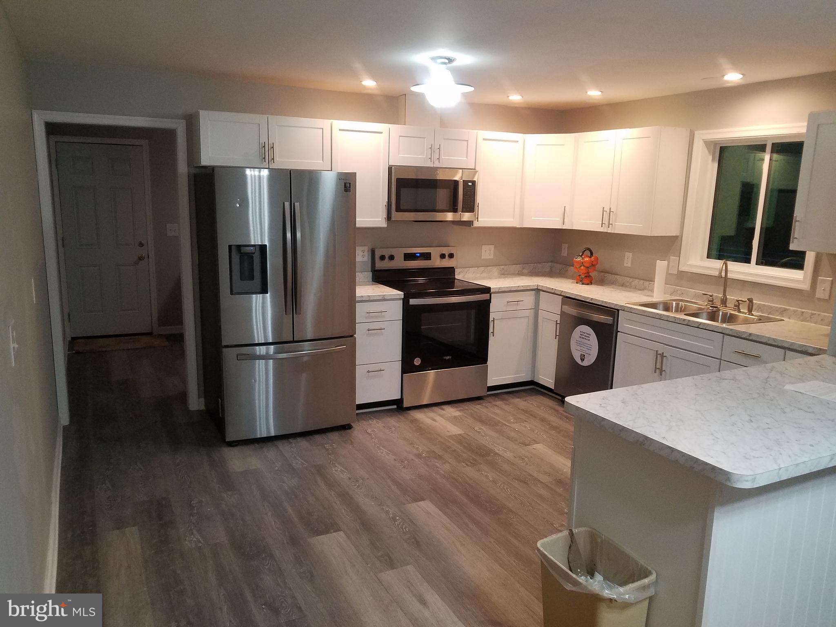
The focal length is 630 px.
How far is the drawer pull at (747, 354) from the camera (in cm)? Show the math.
Opposite edges: (733, 350), (760, 357)
True span ≈ 15.5 cm
Span in the image = sqrt((760 - 733)^2 + (357 - 350)^2) = 28 px
Depth = focal length * true span / span in the image = 630 * 15.5 / 28 = 348.8 cm
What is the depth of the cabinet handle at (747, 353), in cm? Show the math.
Opposite edges: (733, 351), (761, 357)
True span ≈ 16.0 cm
Span in the image = sqrt((761 - 733)^2 + (357 - 351)^2) = 29 px
Depth = focal length * true span / span in the image = 630 * 16.0 / 29 = 347.6 cm
